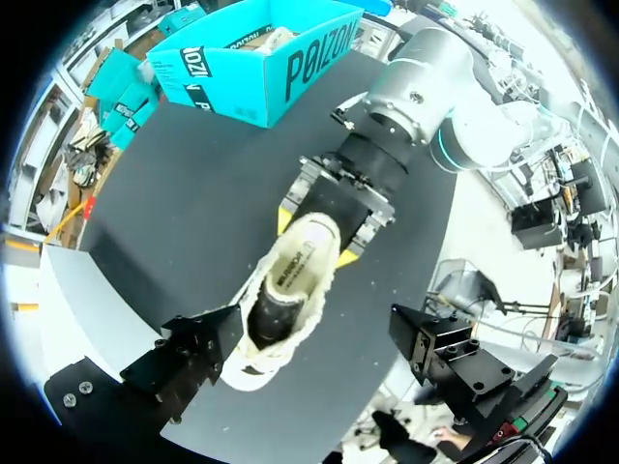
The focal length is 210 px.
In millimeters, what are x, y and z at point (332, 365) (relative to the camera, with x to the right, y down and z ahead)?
(24, 194, 267)

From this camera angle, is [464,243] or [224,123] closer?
[224,123]

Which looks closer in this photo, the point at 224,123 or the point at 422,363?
the point at 422,363

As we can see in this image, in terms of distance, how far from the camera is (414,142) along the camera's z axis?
19.9cm

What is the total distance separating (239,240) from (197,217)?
79 mm

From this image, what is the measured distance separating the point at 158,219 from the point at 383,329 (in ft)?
1.327

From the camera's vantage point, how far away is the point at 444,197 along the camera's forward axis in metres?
0.345

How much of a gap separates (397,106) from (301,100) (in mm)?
237

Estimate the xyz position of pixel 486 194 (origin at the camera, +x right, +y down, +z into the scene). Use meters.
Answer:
(1.530, -0.393, 1.330)

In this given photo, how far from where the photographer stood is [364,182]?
0.218 metres

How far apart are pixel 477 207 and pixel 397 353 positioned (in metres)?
1.601

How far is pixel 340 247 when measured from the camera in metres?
0.296

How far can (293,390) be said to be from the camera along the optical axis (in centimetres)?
25.2

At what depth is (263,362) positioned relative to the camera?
0.180m

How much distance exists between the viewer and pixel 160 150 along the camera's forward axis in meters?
0.276

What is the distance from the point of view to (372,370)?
0.900ft

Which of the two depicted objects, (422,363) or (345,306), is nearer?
(422,363)
